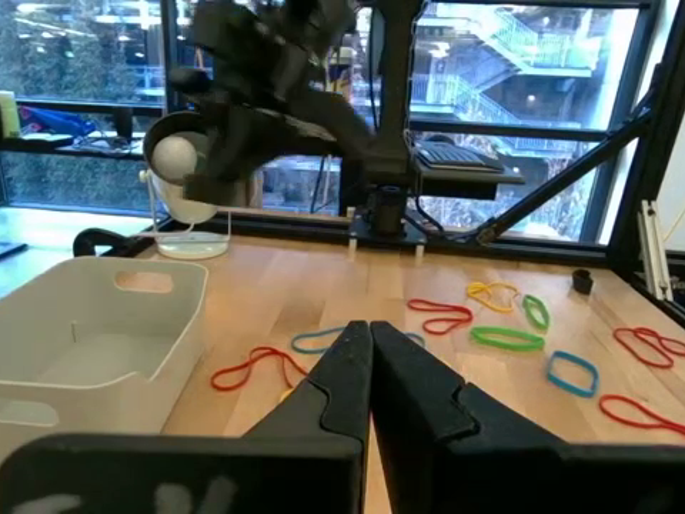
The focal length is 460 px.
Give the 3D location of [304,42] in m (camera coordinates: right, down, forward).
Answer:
(-0.030, -0.169, 0.363)

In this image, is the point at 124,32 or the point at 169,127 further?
the point at 124,32

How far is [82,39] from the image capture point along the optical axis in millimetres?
2584

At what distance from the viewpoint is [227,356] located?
43.2 cm

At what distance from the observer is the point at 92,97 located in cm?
267.9

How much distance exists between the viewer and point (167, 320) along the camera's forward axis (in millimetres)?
433

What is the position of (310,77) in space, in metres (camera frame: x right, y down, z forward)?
(-0.026, -0.143, 0.368)

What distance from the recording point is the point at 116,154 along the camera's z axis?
5.366 ft

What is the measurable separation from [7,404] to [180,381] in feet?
0.385

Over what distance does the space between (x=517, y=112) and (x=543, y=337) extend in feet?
7.989

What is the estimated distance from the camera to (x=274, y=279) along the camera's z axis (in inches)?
24.23

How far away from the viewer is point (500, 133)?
8.824 ft

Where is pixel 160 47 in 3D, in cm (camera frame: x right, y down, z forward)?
(-105.1, -120.4, 259.5)

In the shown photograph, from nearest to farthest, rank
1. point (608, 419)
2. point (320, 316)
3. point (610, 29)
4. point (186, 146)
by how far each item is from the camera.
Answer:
point (608, 419) < point (320, 316) < point (186, 146) < point (610, 29)

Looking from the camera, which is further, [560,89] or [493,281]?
[560,89]

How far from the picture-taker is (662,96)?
63.8 cm

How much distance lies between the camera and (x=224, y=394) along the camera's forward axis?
37.8 centimetres

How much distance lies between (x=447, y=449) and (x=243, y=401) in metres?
0.340

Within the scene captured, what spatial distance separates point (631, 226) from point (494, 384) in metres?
0.429

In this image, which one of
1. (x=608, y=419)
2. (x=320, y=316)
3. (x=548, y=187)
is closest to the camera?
(x=608, y=419)

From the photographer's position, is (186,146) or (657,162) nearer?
(186,146)

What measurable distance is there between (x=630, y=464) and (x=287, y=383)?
1.262ft

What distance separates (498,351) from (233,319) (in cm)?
28.1
